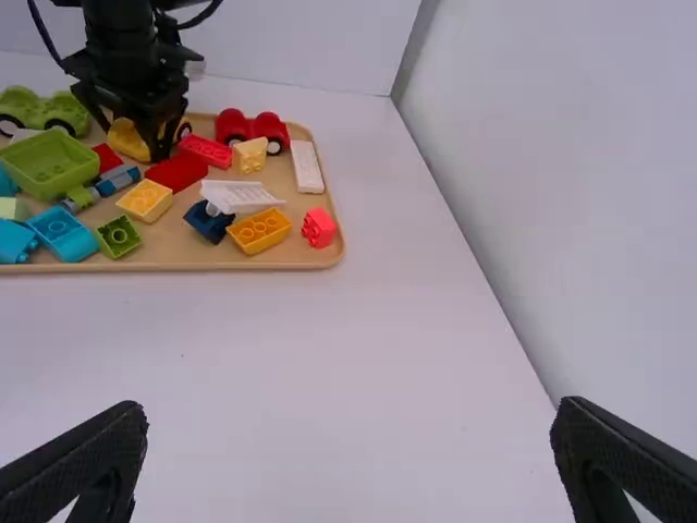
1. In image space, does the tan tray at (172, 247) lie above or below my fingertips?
Above
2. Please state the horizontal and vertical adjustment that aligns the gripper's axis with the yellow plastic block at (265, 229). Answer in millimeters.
Left 91 mm, down 88 mm
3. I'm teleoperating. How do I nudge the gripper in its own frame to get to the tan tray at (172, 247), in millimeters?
Left 180 mm, down 97 mm, forward 323 mm
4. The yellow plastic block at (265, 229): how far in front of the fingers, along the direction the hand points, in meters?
0.350 m
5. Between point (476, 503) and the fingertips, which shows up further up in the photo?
The fingertips
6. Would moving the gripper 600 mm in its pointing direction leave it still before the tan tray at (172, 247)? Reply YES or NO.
NO
